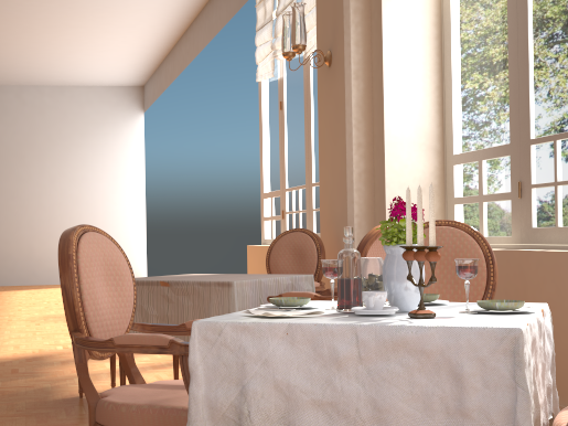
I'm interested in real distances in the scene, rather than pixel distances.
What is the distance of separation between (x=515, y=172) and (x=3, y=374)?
3.53 metres

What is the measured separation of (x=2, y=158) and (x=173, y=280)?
15.2 m

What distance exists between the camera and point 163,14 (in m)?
13.6

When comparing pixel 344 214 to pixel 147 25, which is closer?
pixel 344 214

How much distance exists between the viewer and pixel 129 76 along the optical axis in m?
18.6

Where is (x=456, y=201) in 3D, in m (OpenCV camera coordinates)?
(0.94, -0.06, 5.50)

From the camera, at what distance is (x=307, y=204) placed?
8271mm

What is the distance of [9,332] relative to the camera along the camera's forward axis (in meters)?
9.23

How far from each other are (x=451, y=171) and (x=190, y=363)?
11.2ft

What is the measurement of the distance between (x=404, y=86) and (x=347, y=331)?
350 cm

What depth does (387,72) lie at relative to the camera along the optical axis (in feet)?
18.3

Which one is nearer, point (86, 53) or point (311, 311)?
point (311, 311)

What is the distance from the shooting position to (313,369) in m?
2.30

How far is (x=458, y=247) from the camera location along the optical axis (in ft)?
11.4

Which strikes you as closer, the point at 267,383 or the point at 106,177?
the point at 267,383

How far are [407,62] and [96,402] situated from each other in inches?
133

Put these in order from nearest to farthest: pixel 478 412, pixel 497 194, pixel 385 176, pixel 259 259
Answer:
pixel 478 412
pixel 497 194
pixel 385 176
pixel 259 259

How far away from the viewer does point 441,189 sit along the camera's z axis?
564cm

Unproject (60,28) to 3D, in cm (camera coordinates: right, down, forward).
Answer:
(-328, -271, 1416)

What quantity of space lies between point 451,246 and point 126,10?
415 inches

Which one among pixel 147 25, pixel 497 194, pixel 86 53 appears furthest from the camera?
pixel 86 53

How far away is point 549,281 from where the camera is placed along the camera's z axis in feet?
14.0

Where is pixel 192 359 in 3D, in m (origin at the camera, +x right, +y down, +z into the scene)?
(-0.22, 0.36, 2.38)
